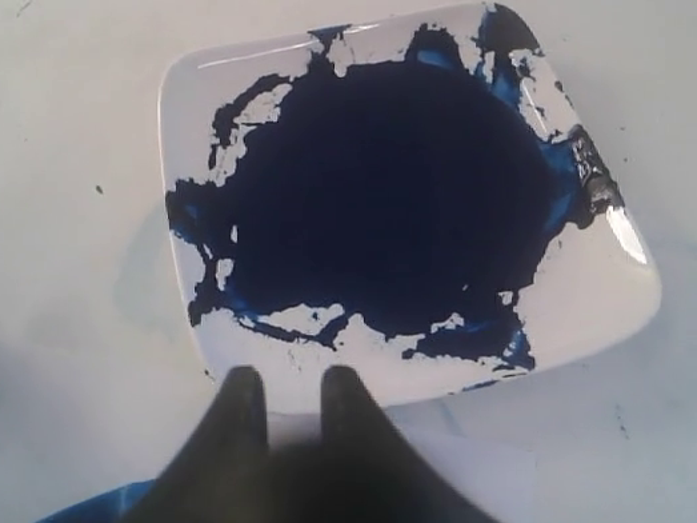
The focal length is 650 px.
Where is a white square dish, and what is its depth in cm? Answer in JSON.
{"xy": [608, 299], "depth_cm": 32.7}
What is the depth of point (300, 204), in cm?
37.5
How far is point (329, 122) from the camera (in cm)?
40.2
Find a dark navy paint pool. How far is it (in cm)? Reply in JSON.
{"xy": [388, 207], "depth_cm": 37.3}
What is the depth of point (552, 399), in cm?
32.5
